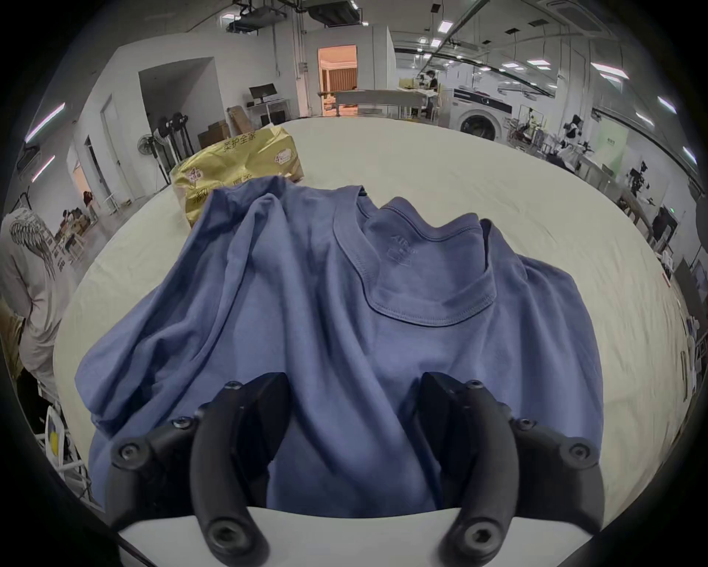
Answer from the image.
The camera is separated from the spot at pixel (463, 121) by 130 cm.
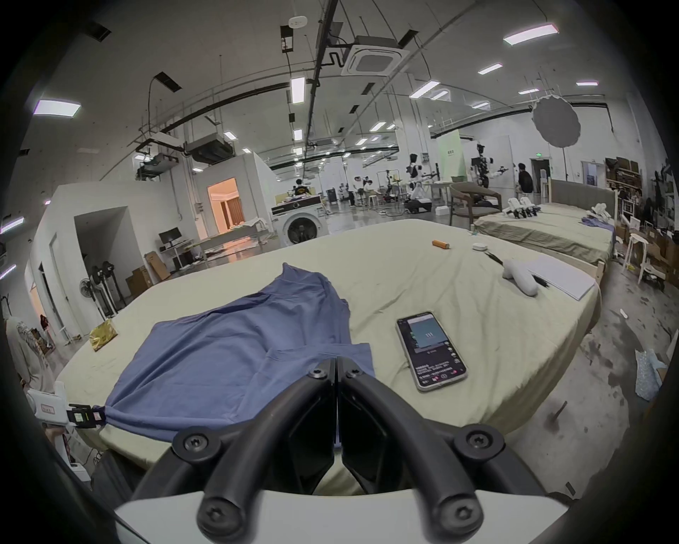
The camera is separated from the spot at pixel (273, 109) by 644 cm.
